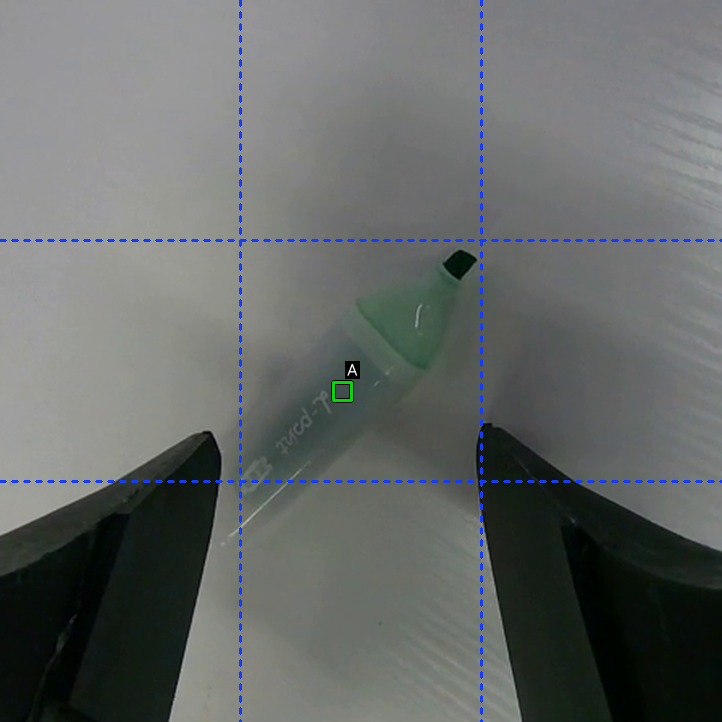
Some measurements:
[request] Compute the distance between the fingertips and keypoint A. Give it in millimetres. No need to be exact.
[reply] Roughly 12 mm.
